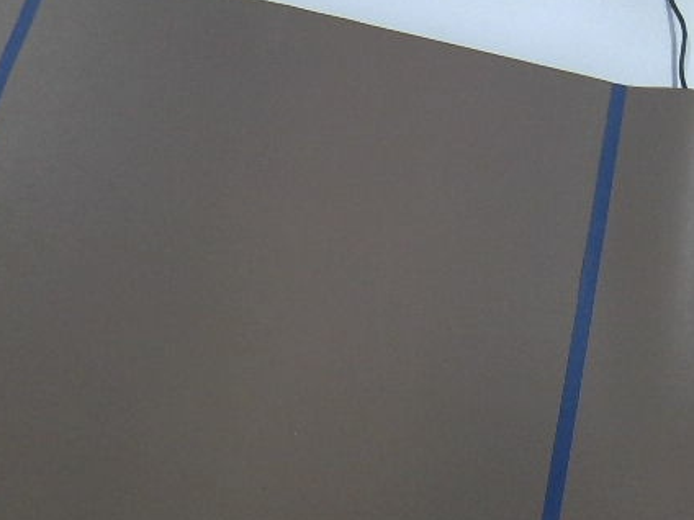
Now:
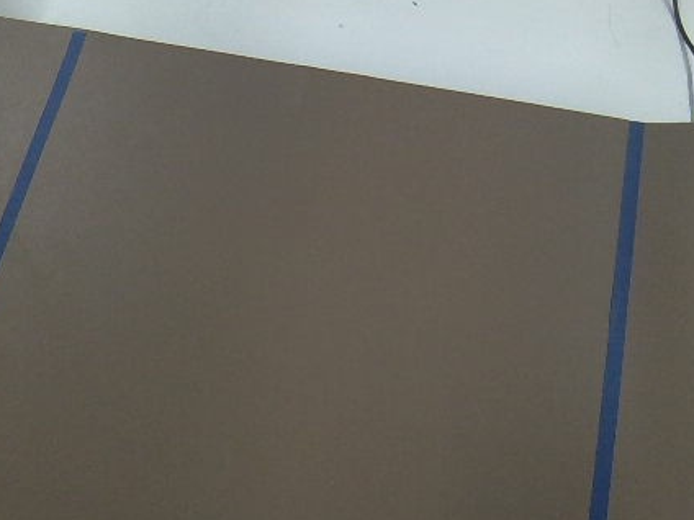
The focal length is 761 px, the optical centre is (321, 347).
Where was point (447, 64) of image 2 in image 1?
[433, 14]
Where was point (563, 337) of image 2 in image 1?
[534, 299]
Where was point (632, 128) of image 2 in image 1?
[614, 90]
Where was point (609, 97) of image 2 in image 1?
[594, 59]
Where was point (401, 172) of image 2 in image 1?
[381, 122]
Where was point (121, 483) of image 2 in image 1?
[81, 426]
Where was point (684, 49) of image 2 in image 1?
[671, 15]
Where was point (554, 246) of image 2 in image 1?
[530, 206]
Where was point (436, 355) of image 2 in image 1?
[406, 311]
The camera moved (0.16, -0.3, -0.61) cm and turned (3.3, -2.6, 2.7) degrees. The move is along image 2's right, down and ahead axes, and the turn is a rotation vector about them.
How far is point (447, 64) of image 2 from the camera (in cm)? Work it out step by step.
Match in image 1: (433, 14)
Lens distortion: small
Corrected for the turn = (433, 14) rotated by (-3.3, 2.6, -2.7) degrees = (451, 57)
Disparity in y = 57 - 64 = -7 px, too small to triangulate
Estimated depth: about 64.3 cm
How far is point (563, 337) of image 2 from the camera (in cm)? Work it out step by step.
Match in image 1: (534, 299)
Lens distortion: small
Corrected for the turn = (534, 299) rotated by (-3.3, 2.6, -2.7) degrees = (570, 332)
Disparity in x = 570 - 563 = 7 px, too small to triangulate
Estimated depth: about 47.1 cm
